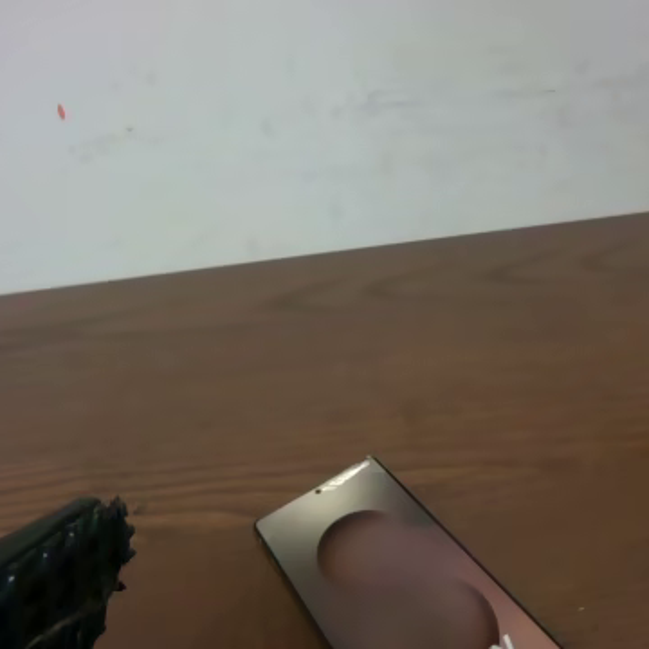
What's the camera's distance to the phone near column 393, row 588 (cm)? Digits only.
27.1

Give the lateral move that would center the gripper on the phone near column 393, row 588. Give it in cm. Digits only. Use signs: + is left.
0.3

